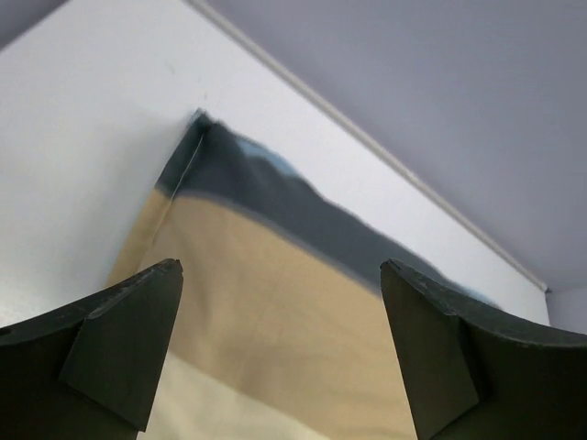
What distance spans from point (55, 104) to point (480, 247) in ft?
2.444

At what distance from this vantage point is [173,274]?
141 millimetres

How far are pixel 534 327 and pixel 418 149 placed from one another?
0.661 m

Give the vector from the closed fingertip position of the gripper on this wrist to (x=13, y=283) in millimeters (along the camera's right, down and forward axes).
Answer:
(-222, 31, 137)

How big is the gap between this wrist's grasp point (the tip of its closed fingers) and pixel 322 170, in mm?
403

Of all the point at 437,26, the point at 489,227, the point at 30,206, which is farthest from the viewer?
the point at 489,227

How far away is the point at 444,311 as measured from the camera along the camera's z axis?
3.48 inches

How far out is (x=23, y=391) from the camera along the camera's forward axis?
64mm

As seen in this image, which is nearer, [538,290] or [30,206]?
[30,206]

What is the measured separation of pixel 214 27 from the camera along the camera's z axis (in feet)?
1.680

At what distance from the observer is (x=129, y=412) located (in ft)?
0.338

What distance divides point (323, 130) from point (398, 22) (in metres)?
0.186

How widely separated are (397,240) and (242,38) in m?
0.396

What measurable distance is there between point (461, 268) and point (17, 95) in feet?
2.263

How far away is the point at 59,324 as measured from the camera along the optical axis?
0.081 meters

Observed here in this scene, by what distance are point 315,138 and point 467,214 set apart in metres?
0.411

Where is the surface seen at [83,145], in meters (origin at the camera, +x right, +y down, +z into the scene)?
(-0.211, -0.079, 0.352)

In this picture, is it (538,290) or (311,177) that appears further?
(538,290)

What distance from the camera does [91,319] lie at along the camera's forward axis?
0.085m

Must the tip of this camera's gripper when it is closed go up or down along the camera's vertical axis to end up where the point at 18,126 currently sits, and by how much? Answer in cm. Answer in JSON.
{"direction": "up", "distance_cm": 10.7}

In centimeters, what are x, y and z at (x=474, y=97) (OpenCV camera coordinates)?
(28.8, -20.6, 57.3)

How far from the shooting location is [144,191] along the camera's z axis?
37.2 centimetres

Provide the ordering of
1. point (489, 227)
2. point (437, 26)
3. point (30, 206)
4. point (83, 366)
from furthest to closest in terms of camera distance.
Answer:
point (489, 227), point (437, 26), point (30, 206), point (83, 366)

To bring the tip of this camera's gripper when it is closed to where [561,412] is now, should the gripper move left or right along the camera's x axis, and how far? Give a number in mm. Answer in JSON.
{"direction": "right", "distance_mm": 47}

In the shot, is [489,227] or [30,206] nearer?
[30,206]

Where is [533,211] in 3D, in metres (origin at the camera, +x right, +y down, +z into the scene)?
(0.494, -0.029, 0.740)

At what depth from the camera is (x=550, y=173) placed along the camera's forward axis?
65.4 centimetres
